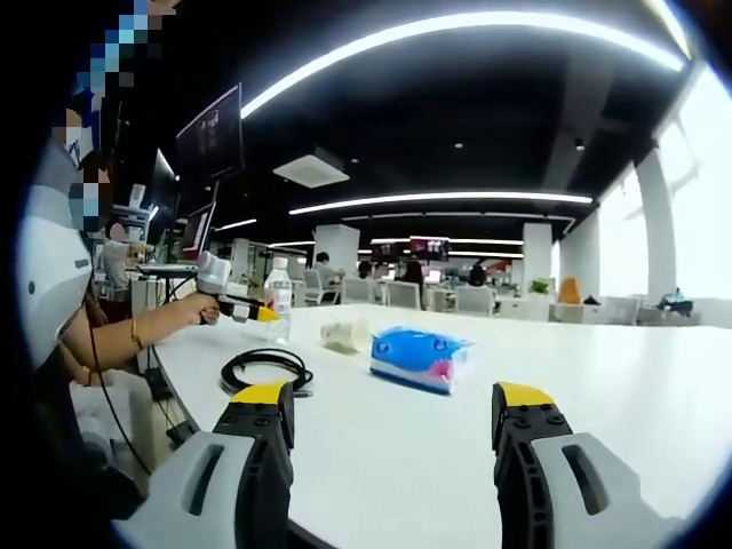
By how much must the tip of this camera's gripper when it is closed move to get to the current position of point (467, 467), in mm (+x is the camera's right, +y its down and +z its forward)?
(55, 104, 22)

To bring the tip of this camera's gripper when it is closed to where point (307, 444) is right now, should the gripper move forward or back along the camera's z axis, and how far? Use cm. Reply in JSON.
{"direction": "forward", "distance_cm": 4.3}

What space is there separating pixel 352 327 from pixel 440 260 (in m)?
4.795

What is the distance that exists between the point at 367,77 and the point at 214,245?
5698mm

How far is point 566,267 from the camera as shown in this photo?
466.6 cm

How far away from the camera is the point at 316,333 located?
1.955 feet

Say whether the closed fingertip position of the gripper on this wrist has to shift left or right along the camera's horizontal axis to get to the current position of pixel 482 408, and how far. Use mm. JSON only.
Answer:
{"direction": "right", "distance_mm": 106}

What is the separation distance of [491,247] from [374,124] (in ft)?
12.467

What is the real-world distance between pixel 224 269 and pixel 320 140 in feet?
11.948

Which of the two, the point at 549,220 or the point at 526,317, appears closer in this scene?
the point at 526,317

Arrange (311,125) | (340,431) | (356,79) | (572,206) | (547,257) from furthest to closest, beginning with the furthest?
(547,257)
(572,206)
(311,125)
(356,79)
(340,431)

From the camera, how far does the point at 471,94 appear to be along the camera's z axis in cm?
209.1

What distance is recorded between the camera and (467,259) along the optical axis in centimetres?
535.0

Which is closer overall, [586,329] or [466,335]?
[466,335]

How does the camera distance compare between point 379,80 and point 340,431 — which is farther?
point 379,80

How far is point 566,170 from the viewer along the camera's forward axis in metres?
3.043

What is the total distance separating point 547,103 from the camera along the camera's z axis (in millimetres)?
1844

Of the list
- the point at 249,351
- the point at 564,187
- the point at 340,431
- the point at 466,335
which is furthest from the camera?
the point at 564,187

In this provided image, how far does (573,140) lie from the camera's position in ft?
7.481

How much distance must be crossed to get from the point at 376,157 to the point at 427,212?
2.095 m

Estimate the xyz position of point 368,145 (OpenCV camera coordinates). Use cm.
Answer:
(-30.2, -209.2, 342.3)

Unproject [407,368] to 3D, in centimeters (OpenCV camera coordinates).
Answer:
(2.9, 13.1, 33.2)

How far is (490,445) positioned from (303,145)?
4.230 metres

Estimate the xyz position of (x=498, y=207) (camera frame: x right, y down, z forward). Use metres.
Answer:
(2.497, -1.599, 4.940)

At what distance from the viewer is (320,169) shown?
3.862 meters

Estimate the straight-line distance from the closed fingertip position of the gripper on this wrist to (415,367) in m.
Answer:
0.215

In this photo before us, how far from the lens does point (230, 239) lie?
17.804ft
